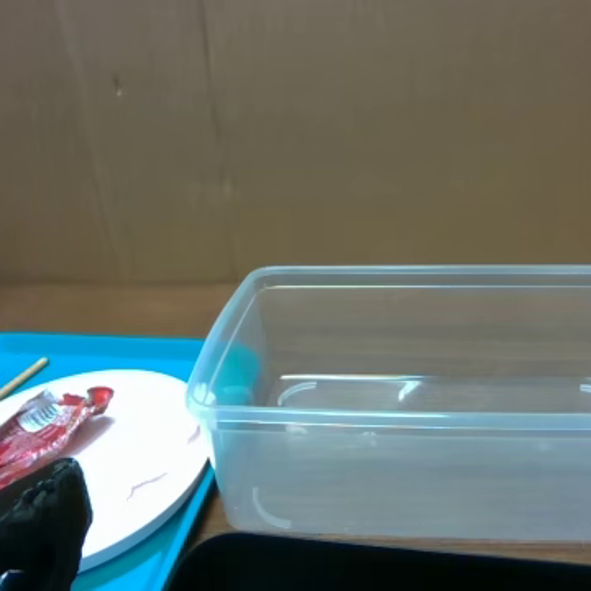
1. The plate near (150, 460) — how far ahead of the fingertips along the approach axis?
About 7.9 inches
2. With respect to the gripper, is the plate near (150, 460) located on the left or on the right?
Left
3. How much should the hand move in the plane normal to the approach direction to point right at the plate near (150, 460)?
5.0 inches left / 6.9 inches down
